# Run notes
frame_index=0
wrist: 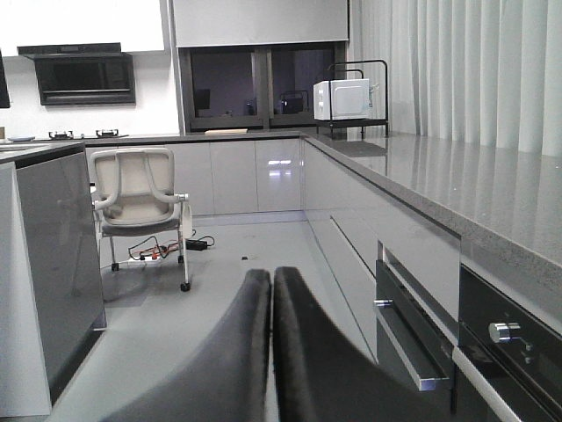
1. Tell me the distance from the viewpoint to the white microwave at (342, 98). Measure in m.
approximately 2.66 metres
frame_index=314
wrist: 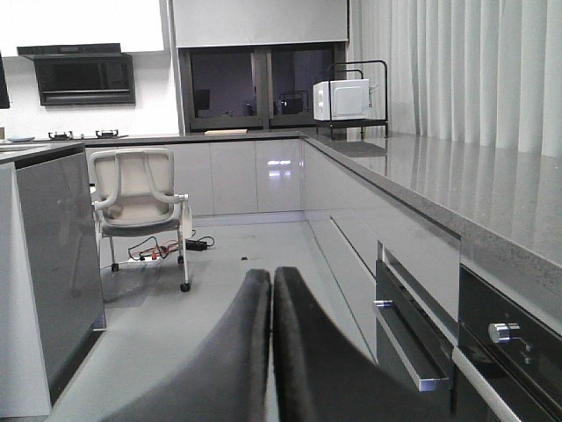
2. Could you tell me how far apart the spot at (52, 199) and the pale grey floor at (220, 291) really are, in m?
approximately 1.16 metres
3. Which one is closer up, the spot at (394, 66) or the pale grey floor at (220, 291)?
the pale grey floor at (220, 291)
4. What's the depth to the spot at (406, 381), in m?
approximately 1.20 metres
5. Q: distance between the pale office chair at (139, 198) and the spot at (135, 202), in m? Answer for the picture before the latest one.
approximately 0.03 metres
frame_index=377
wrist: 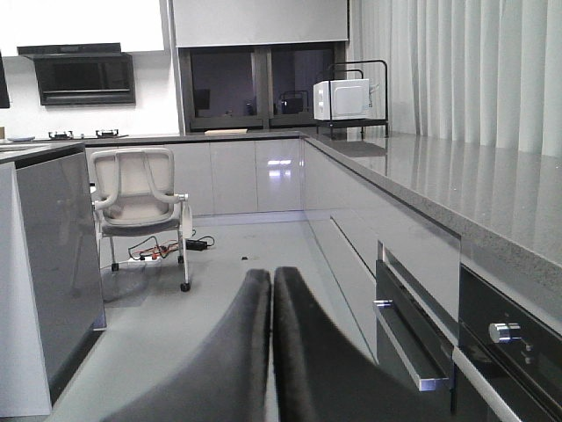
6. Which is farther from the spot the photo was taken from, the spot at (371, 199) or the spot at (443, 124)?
the spot at (443, 124)
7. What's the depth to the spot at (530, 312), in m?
approximately 0.63 metres
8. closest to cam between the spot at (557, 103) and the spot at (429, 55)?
the spot at (557, 103)
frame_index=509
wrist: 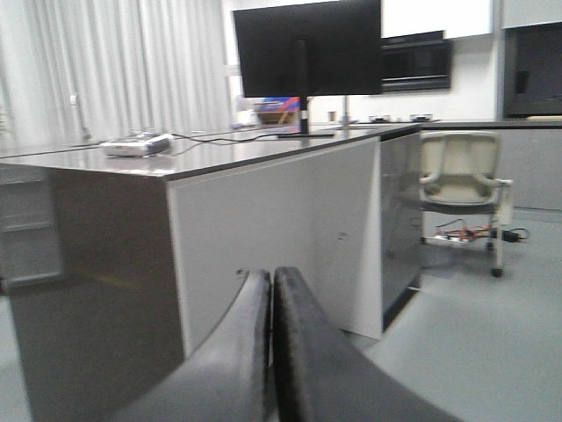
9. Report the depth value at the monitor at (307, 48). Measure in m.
approximately 1.70 metres
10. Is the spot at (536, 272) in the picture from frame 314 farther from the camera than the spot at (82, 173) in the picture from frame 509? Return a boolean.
false
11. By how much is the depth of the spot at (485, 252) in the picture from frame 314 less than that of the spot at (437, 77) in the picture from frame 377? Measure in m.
1.63 metres
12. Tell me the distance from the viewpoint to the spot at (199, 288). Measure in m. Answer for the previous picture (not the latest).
approximately 2.57 metres
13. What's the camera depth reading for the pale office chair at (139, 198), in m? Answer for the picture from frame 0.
approximately 2.47 metres
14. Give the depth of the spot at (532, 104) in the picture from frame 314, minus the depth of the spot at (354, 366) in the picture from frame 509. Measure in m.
1.53 metres
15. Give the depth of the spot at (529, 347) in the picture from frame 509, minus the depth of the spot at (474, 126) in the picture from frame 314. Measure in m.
-0.44 metres
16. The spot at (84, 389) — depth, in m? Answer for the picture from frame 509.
approximately 1.20 metres
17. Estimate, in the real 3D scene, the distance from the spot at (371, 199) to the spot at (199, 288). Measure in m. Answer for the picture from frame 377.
approximately 1.45 metres
